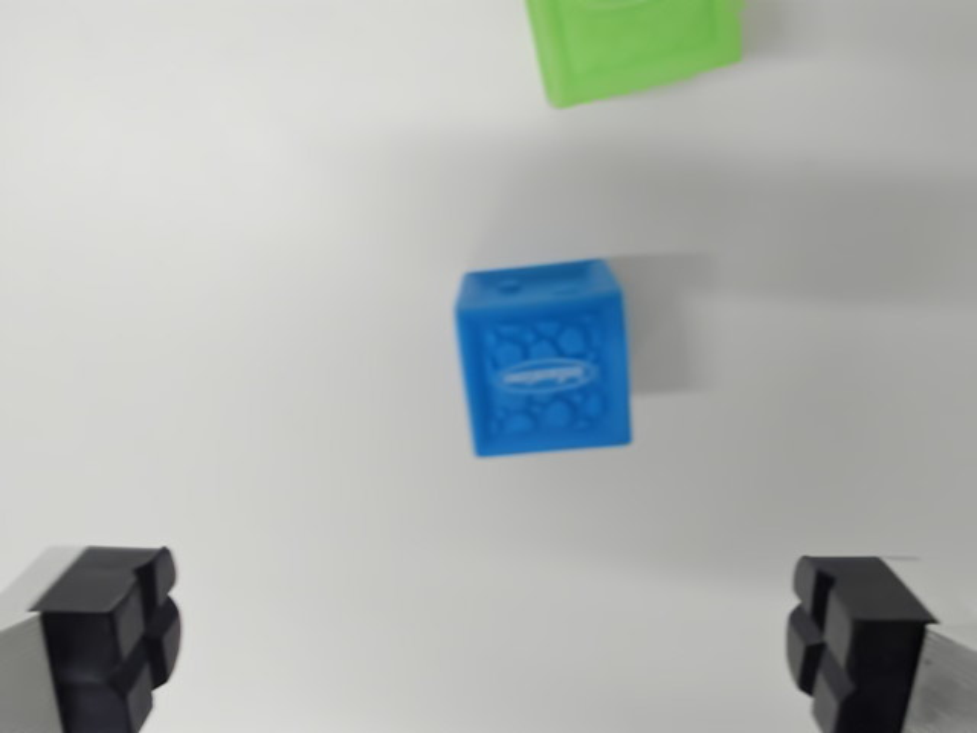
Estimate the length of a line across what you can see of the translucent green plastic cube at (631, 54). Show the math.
Real size: about 5.8 cm
Edge pixels: (536, 54), (741, 54)
Apparent size = 741 - 536 = 205 px
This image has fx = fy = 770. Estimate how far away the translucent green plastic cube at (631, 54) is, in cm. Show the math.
Distance from the camera = focal length * real size / apparent size = 770 * 5.8 / 205 = 21.8 cm
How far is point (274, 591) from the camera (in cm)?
33.6
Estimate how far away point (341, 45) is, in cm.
26.5
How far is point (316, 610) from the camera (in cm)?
33.8
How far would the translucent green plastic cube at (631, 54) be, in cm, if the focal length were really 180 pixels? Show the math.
Distance from the camera = focal length * real size / apparent size = 180 * 5.8 / 205 = 5.1 cm
